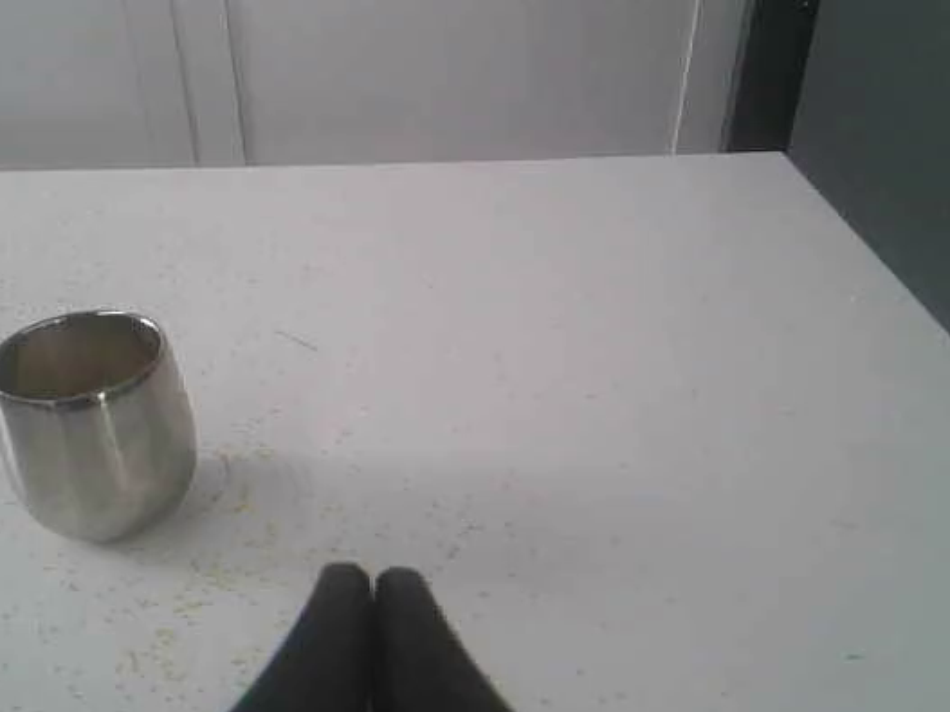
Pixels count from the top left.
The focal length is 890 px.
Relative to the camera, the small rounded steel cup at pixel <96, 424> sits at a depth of 325 millimeters.
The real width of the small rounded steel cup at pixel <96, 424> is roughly 73 millimeters.
